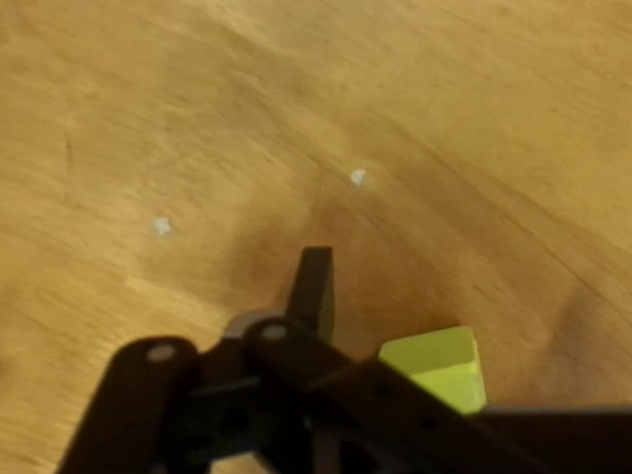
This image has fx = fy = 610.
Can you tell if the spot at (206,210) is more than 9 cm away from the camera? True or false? true
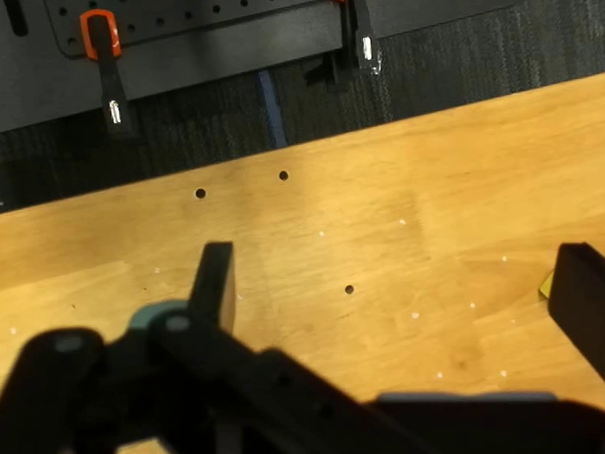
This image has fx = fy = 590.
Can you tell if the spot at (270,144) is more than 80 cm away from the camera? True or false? true
